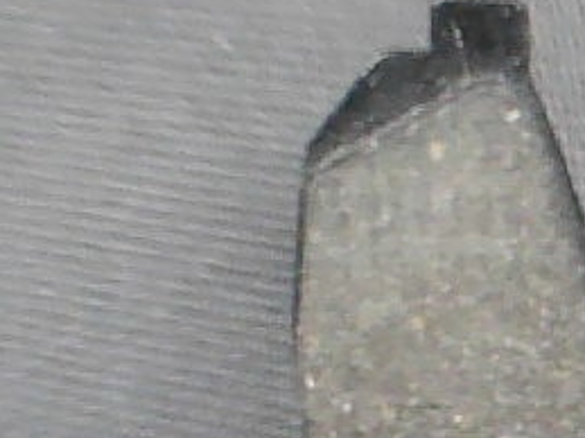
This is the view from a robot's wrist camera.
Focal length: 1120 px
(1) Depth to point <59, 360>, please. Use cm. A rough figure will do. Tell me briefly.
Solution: It's about 20 cm away.
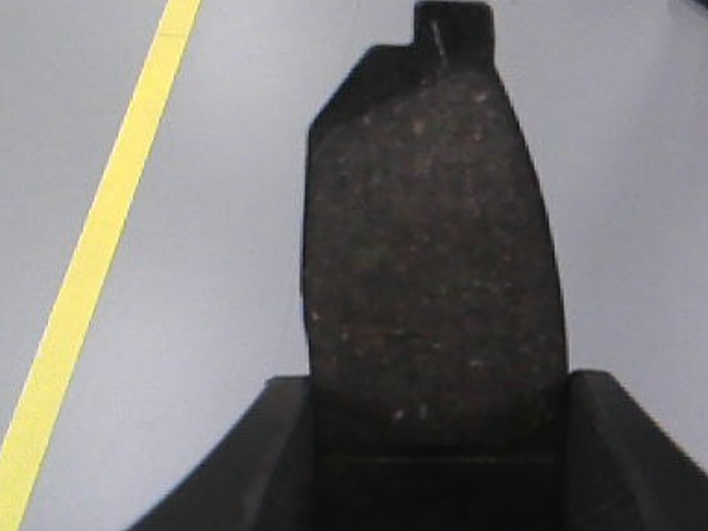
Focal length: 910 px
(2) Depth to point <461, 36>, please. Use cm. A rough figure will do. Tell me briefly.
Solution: It's about 12 cm away.
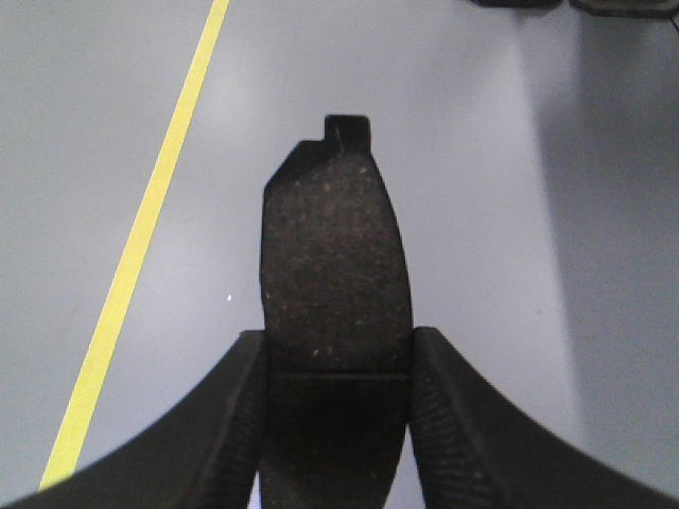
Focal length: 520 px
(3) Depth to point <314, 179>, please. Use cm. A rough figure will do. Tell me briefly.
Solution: It's about 12 cm away.
